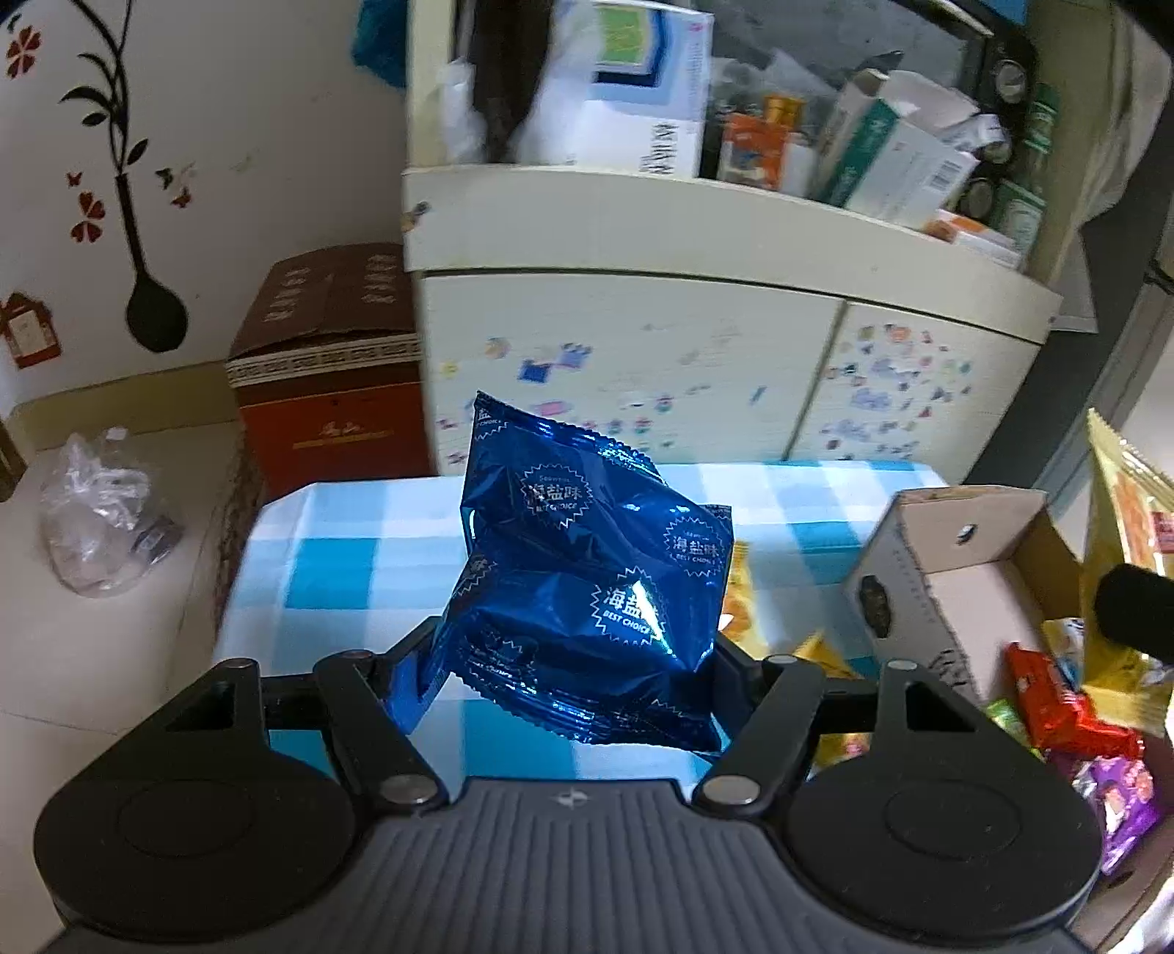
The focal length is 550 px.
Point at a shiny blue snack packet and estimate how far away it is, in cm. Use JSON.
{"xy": [588, 580], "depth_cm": 11.9}
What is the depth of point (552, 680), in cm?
11.6
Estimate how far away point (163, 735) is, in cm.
6.0
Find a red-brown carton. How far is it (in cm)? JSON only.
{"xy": [323, 375], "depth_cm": 48.1}
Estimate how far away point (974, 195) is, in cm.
32.7
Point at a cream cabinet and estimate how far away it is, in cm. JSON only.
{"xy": [661, 346], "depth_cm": 32.1}
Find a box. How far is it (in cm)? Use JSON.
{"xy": [947, 588], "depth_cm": 31.6}
